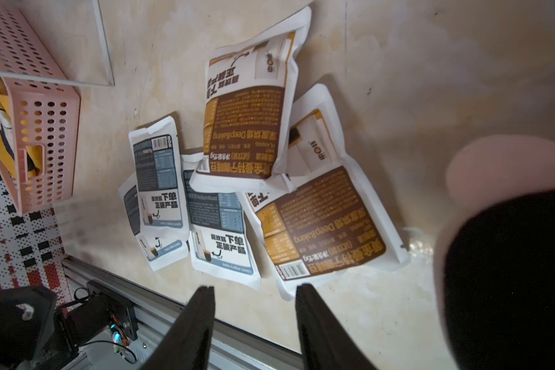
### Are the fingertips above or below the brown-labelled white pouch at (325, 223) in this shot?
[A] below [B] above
[A]

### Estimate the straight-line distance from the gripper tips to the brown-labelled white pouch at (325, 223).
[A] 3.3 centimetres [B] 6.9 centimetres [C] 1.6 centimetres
[B]

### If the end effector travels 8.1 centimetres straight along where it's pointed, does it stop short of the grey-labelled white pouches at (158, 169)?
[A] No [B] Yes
[B]

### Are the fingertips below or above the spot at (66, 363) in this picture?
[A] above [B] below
[A]

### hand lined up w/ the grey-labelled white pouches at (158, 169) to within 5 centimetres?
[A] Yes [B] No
[B]

